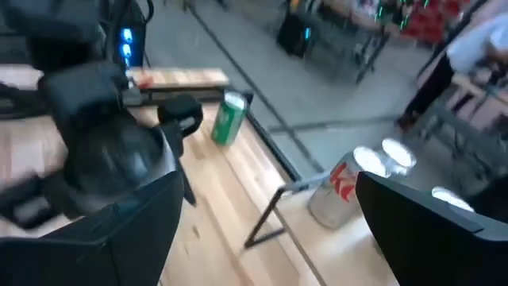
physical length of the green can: 14 centimeters
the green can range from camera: 59 centimeters
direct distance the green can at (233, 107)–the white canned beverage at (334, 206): 32 centimeters
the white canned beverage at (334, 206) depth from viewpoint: 36 centimeters
